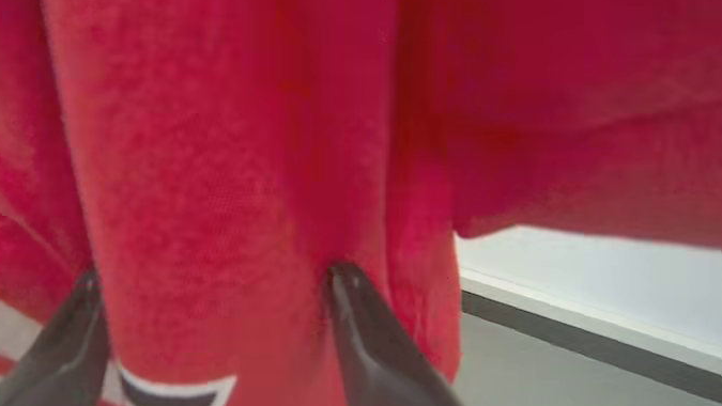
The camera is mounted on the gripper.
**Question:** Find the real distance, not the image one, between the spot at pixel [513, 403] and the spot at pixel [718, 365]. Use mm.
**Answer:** 194

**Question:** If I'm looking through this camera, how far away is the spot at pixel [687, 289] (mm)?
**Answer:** 552

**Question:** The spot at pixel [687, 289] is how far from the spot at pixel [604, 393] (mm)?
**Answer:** 168

